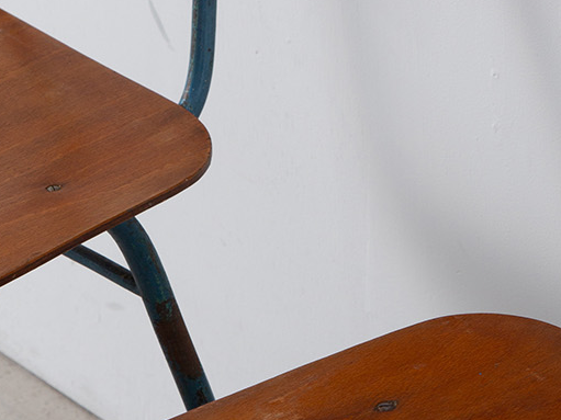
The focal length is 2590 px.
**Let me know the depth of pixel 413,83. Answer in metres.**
From the lens, pixel 413,83 is about 1.545 metres away.

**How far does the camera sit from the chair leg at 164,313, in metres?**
From the lens, the chair leg at 164,313 is about 1.396 metres away.

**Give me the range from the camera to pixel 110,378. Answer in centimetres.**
In this image, the depth of pixel 110,378 is roughly 190.4 centimetres.

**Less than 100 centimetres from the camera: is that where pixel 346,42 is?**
No

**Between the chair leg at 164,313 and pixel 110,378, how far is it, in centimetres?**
The segment joining pixel 110,378 and the chair leg at 164,313 has a length of 52.7 centimetres.

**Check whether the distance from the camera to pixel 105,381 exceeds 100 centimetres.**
Yes

